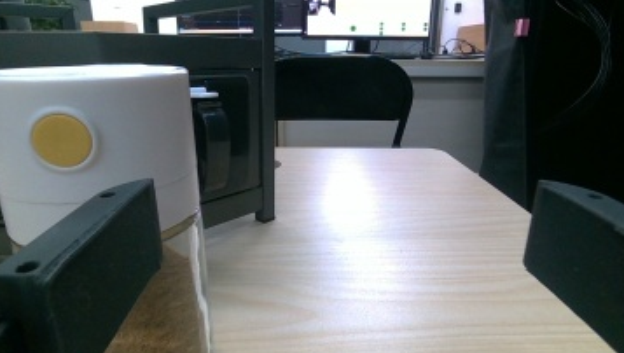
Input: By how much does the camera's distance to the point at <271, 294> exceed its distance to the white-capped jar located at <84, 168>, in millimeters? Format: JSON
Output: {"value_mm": 105}
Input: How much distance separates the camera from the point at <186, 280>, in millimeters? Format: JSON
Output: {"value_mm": 125}
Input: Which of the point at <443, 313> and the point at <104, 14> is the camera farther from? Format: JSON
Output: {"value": "point at <104, 14>"}
